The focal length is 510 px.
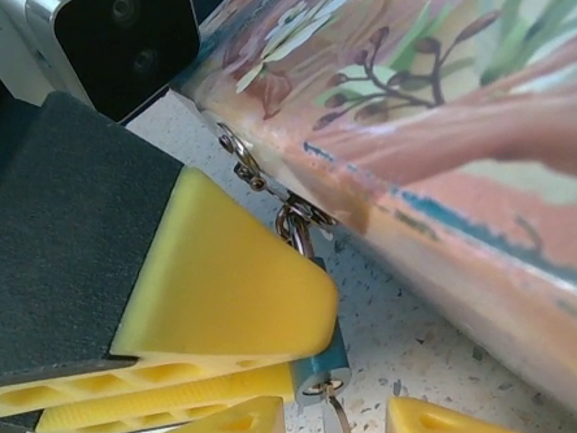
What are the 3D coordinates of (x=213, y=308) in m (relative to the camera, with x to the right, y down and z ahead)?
(-0.013, 0.016, 0.087)

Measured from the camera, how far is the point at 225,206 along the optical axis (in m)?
0.093

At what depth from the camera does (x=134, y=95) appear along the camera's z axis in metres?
0.161

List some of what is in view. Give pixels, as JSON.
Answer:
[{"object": "thin key", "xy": [335, 415]}]

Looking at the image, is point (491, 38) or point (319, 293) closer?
point (491, 38)

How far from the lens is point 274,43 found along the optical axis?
14.0cm

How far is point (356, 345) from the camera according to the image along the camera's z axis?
0.560 ft

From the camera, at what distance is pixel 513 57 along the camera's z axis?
0.072m

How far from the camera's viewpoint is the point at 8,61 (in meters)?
0.146

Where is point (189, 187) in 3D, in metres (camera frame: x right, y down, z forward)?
(-0.017, -0.005, 0.091)

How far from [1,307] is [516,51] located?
0.087 m

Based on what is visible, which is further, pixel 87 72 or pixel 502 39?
pixel 87 72

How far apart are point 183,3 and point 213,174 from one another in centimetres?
19.0

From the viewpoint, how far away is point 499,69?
7.3 centimetres

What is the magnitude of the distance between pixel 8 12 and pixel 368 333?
140 millimetres

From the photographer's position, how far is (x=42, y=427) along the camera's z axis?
11.1cm

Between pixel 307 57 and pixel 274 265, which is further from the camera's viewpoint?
pixel 307 57

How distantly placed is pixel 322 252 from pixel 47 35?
0.126 metres
